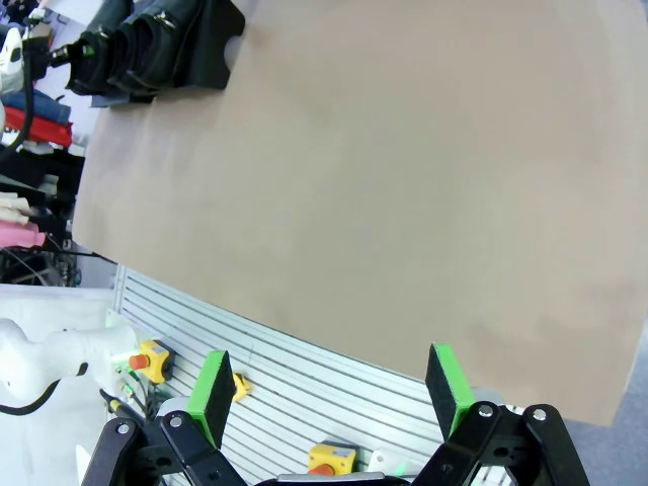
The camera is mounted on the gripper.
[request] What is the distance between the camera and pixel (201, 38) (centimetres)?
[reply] 53.4 centimetres.
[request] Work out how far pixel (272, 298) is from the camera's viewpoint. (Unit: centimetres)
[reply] 52.4 centimetres.
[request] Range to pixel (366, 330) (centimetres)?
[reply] 45.8 centimetres.
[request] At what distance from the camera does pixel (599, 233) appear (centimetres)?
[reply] 33.6 centimetres.
